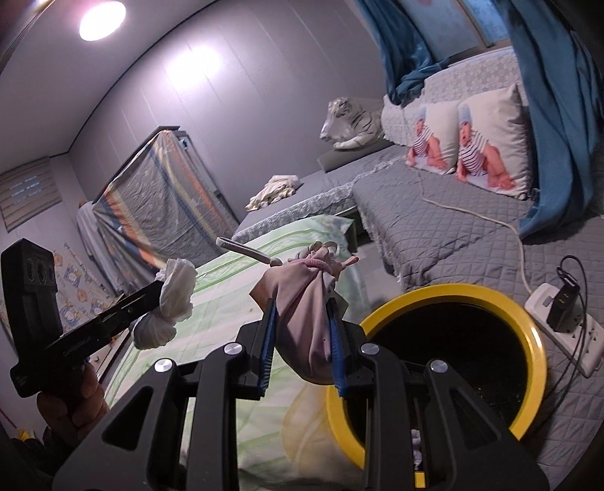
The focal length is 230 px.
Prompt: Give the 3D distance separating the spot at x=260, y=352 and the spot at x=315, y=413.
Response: around 21.3 centimetres

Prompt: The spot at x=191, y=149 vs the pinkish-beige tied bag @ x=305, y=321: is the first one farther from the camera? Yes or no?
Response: yes

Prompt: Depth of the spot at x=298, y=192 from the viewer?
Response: around 185.3 centimetres

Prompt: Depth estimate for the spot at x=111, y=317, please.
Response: around 11.3 centimetres

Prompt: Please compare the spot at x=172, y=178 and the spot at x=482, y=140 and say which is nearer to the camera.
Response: the spot at x=482, y=140

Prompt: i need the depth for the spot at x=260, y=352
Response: around 7.9 centimetres

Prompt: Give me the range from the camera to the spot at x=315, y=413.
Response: around 22.0 centimetres

